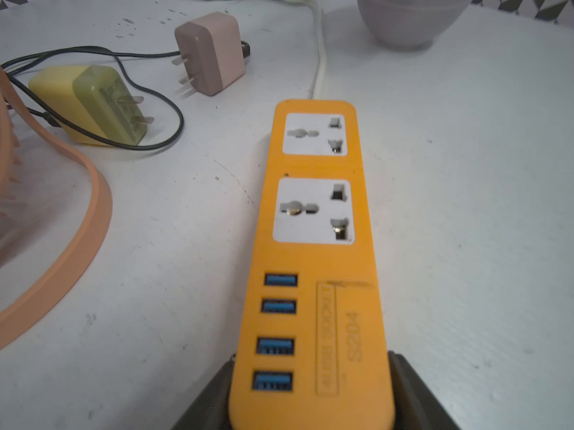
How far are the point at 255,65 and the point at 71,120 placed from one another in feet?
0.531

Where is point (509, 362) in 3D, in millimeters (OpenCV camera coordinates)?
(98, 61, 108)

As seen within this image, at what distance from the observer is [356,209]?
0.104 metres

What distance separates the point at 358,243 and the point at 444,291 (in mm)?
66

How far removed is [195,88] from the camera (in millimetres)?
215

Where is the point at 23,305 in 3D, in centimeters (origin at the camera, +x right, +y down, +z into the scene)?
(-12.2, 3.9, 10.6)

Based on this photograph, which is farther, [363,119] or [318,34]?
[318,34]

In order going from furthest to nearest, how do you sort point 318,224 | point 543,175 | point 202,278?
1. point 543,175
2. point 202,278
3. point 318,224

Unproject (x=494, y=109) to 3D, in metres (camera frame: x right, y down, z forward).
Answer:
(0.174, -0.083, 0.211)

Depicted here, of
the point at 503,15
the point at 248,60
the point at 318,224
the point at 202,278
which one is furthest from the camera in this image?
the point at 503,15

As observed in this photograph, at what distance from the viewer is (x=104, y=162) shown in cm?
17.0

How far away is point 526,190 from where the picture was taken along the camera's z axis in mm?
162

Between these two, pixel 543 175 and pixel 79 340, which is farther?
pixel 543 175

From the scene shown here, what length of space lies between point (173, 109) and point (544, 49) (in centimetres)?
39.2

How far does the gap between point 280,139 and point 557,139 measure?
0.704ft

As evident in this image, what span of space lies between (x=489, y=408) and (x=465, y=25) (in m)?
0.378

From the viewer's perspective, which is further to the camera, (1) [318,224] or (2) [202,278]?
(2) [202,278]

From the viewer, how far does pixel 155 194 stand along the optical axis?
0.504ft

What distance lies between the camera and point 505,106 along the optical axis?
21.4cm

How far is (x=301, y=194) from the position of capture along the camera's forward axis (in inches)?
4.26

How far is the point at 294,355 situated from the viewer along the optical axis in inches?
2.92

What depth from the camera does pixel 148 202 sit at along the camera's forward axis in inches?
5.88

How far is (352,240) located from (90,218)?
13.8cm
